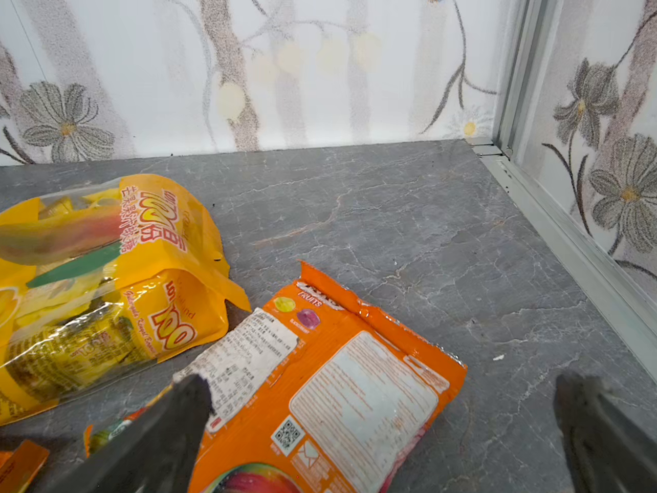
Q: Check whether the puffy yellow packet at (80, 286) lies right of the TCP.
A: no
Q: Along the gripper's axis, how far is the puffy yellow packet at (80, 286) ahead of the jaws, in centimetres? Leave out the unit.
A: 9.2
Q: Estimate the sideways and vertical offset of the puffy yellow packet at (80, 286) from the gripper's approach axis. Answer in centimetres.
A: left 16.5, then down 4.2
